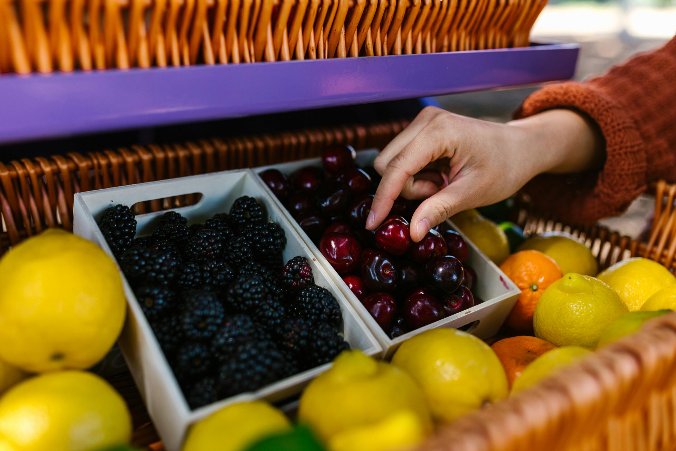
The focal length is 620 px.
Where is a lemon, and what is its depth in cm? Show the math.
Position in the image: (359, 395)
Edge pixels: (301, 402), (420, 390)
Apparent size = √((420 − 301)² + (402 − 390)²) = 120 px
Actual size ≈ 5.2 cm
Distance = focal length × actual size ÷ apparent size = 620 × 5.2 ÷ 120 = 26.9 cm
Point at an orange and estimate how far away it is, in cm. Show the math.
Position in the image: (529, 284)
Edge pixels: (518, 330), (536, 251)
Apparent size = √((536 − 518)² + (330 − 251)²) = 81 px
Actual size ≈ 5.5 cm
Distance = focal length × actual size ÷ apparent size = 620 × 5.5 ÷ 81 = 42.1 cm
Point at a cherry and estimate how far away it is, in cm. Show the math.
Position in the image: (341, 251)
Edge pixels: (323, 236), (357, 266)
Apparent size = √((357 − 323)² + (266 − 236)²) = 45 px
Actual size ≈ 2.8 cm
Distance = focal length × actual size ÷ apparent size = 620 × 2.8 ÷ 45 = 38.6 cm
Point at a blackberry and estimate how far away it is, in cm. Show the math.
Position in the image: (251, 368)
Edge pixels: (218, 384), (281, 353)
Apparent size = √((281 − 218)² + (384 − 353)²) = 70 px
Actual size ≈ 3.4 cm
Distance = focal length × actual size ÷ apparent size = 620 × 3.4 ÷ 70 = 30.1 cm
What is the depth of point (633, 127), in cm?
46.1
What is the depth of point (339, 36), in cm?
34.7
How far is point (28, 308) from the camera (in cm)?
27.7
